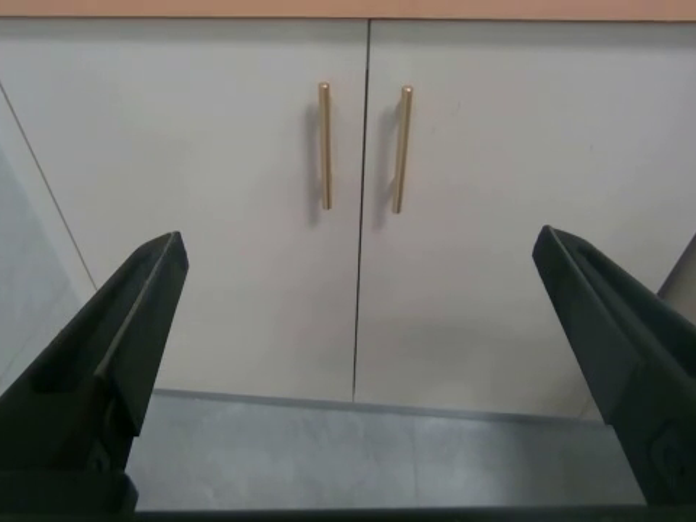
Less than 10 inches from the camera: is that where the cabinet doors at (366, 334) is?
no
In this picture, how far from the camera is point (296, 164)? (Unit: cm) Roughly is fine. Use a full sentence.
Seen from the camera, point (296, 164) lies at a depth of 49 centimetres.
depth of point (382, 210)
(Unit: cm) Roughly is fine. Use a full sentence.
Point (382, 210) is at a depth of 53 centimetres.
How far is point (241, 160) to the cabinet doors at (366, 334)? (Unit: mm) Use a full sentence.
The vector from point (241, 160) to the cabinet doors at (366, 334) has a length of 313 millimetres.
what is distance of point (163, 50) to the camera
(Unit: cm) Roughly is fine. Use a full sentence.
Measured from the camera, point (163, 50) is 42 centimetres away.
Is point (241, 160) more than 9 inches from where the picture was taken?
yes
